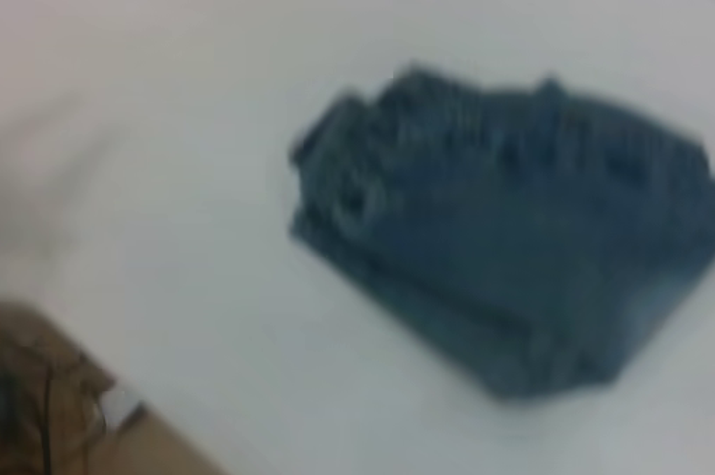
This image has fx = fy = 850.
Work out how far the pants is from the camera's viewpoint. approx. 0.586 m
Let's figure out how wide the pants is. approx. 0.264 m
